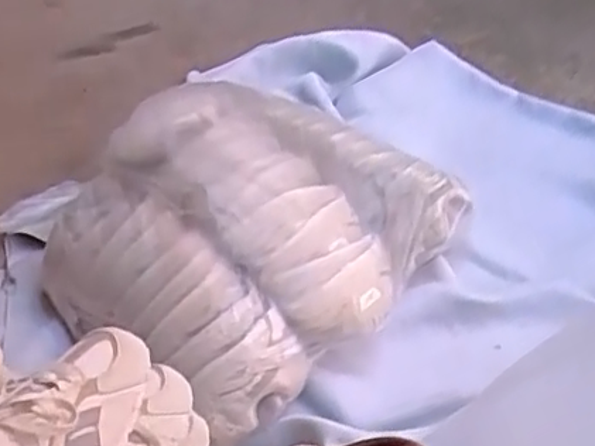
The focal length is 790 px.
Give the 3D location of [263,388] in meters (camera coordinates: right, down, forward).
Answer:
(-0.035, 0.171, 0.803)

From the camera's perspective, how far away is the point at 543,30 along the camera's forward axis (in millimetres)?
1522

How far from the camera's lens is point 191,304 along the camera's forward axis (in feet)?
2.705

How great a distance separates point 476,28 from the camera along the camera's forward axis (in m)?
1.518

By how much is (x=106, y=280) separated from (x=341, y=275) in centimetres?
26.7

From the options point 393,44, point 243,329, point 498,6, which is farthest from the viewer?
point 498,6

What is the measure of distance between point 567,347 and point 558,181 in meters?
0.664

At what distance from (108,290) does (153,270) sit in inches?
3.00

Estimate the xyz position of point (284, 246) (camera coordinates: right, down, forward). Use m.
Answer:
(-0.014, 0.025, 0.857)

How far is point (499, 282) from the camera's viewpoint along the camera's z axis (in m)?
1.019

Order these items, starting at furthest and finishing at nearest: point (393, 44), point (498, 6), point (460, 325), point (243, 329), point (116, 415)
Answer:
1. point (498, 6)
2. point (393, 44)
3. point (460, 325)
4. point (243, 329)
5. point (116, 415)

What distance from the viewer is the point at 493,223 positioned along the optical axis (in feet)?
3.635

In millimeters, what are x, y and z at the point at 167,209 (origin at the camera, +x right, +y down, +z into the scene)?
(-147, -15, 883)

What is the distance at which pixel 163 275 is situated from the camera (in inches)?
32.98

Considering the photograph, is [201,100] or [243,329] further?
[201,100]

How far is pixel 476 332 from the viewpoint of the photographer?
0.958 m

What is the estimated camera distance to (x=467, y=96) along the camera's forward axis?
1.269m

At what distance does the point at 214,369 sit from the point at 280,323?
3.44 inches

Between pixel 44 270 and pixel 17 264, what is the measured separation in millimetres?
62

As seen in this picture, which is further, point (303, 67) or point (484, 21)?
point (484, 21)

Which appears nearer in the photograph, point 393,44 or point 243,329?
point 243,329

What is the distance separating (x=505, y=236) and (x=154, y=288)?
512mm

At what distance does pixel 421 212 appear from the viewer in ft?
3.122
